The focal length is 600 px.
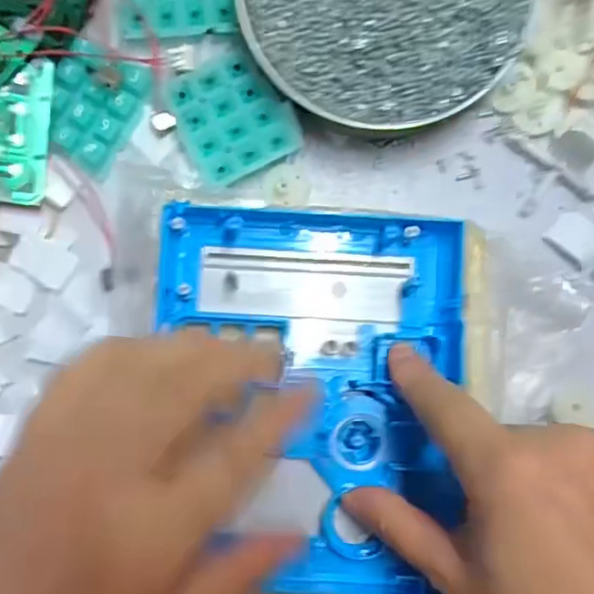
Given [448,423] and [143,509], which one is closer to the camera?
[143,509]

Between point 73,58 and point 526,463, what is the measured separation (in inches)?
10.56

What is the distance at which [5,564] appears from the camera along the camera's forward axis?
17.1 centimetres

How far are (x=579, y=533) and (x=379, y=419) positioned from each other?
0.336ft

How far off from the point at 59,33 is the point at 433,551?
0.925 feet

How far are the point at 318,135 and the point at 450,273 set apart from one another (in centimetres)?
9.8

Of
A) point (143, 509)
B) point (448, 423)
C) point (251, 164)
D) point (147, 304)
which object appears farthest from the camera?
point (251, 164)

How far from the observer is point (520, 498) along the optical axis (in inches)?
7.39

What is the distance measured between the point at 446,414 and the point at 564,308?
10.7cm

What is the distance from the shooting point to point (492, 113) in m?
0.324

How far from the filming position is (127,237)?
0.899 ft

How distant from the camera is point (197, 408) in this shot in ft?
0.632

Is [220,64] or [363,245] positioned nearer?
[363,245]

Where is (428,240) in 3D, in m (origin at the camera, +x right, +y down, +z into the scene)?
(0.057, -0.024, 0.275)

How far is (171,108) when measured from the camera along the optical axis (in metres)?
0.301

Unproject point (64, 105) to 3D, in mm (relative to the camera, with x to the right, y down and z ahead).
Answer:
(-114, -92, 296)

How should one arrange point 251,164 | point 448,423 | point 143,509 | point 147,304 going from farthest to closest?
point 251,164, point 147,304, point 448,423, point 143,509

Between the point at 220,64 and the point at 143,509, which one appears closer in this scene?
the point at 143,509

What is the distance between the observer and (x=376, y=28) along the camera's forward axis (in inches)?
11.99

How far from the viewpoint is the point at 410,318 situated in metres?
0.271

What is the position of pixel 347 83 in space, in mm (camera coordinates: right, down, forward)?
(23, -99, 303)

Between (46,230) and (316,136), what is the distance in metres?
0.142

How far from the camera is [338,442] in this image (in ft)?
0.871
